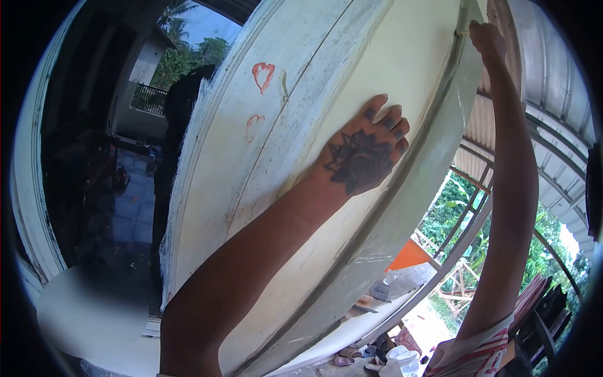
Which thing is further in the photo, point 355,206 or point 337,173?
point 355,206

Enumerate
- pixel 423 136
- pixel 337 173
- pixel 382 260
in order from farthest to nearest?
pixel 382 260 > pixel 423 136 > pixel 337 173

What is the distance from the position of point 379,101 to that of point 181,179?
255 mm

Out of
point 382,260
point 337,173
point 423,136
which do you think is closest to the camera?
point 337,173

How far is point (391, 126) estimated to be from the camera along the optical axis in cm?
21.9

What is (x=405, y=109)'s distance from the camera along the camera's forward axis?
0.267 m

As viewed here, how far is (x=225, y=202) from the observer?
21.5 centimetres

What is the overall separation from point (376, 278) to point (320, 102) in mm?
565

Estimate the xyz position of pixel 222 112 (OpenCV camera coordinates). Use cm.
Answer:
(-8.1, -7.6, 16.3)

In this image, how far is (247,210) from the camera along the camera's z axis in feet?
0.769

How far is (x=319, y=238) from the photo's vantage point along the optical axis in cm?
32.8

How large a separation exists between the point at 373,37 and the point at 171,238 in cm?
37.3

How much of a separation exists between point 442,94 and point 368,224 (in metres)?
0.319

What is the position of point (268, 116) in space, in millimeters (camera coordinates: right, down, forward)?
(-40, -79, 189)

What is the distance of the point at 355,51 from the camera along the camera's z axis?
18.6 centimetres

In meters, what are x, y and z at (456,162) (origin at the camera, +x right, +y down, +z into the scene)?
(2.809, -0.550, 2.784)

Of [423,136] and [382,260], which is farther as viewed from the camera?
[382,260]

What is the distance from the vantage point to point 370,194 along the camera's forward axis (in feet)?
1.109

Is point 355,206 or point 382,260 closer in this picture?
point 355,206

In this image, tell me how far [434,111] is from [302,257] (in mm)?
384

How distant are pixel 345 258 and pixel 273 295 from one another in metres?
0.171

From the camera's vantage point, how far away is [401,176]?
0.335 metres

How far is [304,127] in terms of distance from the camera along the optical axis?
214 millimetres
